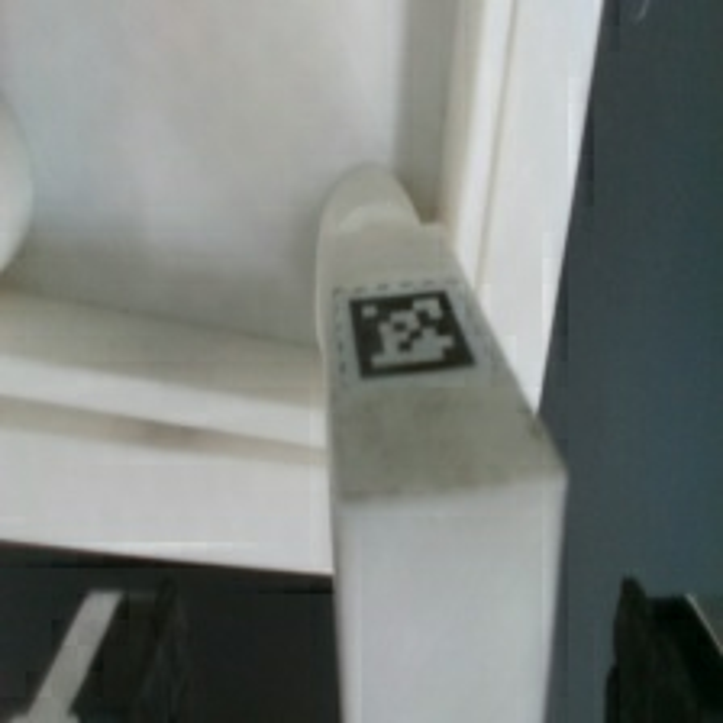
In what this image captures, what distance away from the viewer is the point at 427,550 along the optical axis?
67mm

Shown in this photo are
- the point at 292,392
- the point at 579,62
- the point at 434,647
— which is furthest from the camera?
the point at 292,392

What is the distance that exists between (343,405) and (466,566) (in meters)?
0.02

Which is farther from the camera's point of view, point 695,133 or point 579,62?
point 695,133

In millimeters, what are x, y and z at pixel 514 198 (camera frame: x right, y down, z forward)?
(38, -23, 131)

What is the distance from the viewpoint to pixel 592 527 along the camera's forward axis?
0.19 meters

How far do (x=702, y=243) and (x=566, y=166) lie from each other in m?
0.07

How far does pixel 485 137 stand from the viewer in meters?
0.13

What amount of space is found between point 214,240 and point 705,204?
156 millimetres

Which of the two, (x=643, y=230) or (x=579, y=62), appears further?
(x=643, y=230)

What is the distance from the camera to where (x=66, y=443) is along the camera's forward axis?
13.6 cm

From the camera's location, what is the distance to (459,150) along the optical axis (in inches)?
5.28

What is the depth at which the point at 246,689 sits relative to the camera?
0.19 metres

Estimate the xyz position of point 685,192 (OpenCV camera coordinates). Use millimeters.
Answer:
(102, -30, 164)

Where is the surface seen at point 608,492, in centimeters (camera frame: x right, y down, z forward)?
(8.8, 2.8, 18.7)

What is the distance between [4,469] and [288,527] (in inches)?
2.97

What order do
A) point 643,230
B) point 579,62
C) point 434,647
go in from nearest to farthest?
point 434,647
point 579,62
point 643,230

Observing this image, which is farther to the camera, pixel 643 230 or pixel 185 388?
pixel 643 230

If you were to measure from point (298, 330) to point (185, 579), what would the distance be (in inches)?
2.68

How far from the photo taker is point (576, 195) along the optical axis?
0.16 metres

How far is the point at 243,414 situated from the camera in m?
0.14

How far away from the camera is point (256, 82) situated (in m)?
0.14

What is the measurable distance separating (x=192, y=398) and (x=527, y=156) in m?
0.10
